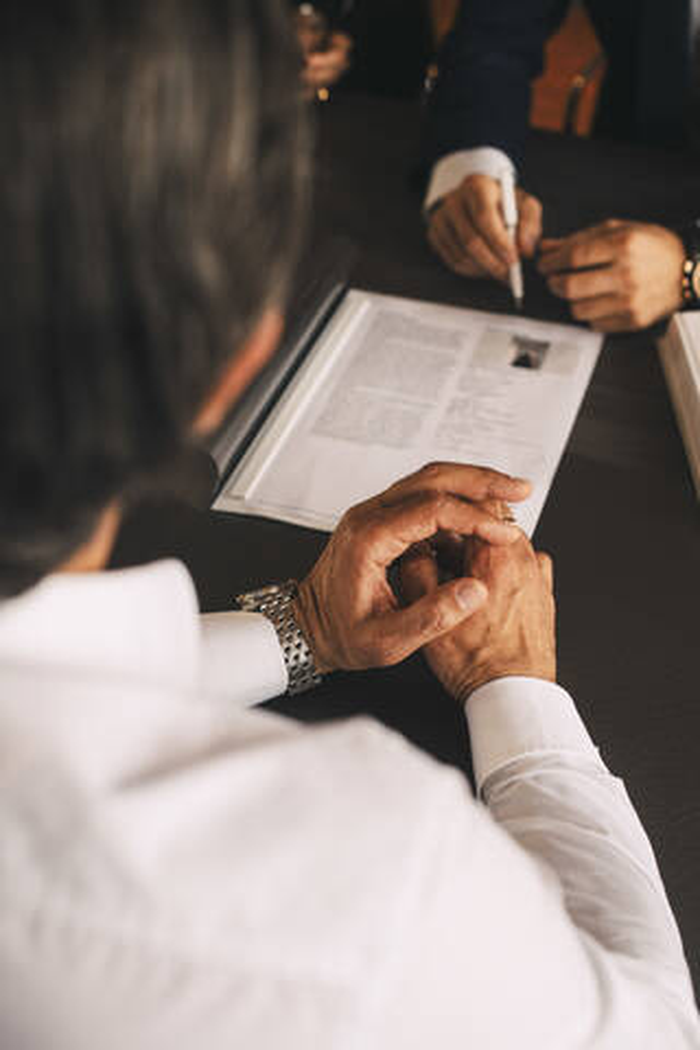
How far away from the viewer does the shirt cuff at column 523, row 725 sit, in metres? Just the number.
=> 0.858
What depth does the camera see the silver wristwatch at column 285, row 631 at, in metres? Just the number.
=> 0.924
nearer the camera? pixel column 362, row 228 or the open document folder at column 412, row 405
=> open document folder at column 412, row 405
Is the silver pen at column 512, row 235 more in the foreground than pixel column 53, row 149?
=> no
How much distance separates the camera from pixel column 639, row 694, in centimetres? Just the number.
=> 89.8
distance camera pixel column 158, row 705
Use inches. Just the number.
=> 25.6
